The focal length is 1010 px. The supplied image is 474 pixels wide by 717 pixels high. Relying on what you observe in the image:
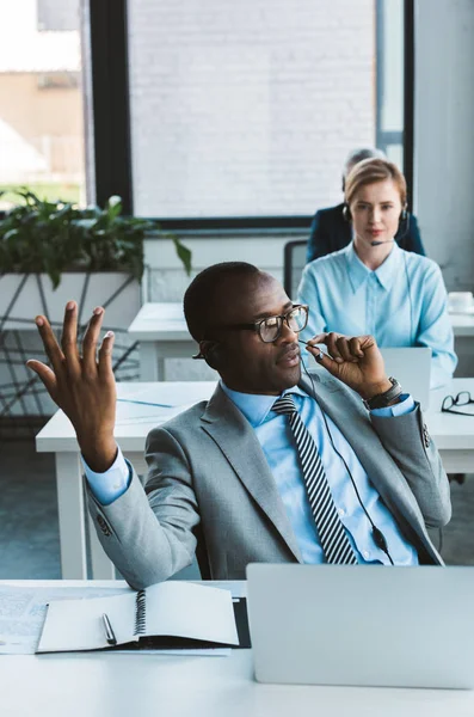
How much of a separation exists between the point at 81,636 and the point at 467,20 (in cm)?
412

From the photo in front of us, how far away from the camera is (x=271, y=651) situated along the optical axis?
1.16 metres

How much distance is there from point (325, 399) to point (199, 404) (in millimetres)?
217

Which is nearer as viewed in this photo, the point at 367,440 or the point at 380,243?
the point at 367,440

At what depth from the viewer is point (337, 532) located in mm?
1560

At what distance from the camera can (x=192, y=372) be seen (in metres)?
5.03

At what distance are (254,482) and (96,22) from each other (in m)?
3.90

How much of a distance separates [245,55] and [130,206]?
93cm

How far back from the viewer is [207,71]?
16.2 feet

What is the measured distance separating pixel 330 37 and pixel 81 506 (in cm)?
325

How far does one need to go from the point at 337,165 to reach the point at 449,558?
2443 millimetres

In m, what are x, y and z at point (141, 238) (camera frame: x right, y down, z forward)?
(-0.46, -0.58, 4.82)

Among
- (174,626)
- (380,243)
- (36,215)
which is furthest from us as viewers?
(36,215)

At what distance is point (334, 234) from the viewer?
3.89m

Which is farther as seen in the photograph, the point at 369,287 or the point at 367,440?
the point at 369,287

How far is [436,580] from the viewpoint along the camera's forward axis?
1082 mm

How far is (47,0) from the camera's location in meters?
4.96

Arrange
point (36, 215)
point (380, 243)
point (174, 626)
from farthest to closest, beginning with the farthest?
point (36, 215)
point (380, 243)
point (174, 626)

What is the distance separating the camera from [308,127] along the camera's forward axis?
4973 mm

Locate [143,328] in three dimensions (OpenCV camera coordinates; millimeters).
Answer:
(-340, -111, 3668)

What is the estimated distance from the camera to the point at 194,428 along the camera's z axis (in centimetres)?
161

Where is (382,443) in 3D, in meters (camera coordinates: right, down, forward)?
(0.24, 0.14, 1.67)
